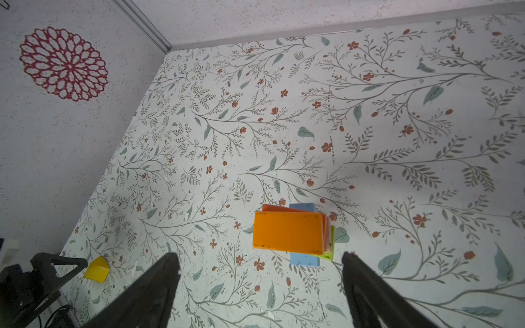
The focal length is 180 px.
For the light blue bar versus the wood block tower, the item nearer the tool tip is the wood block tower.
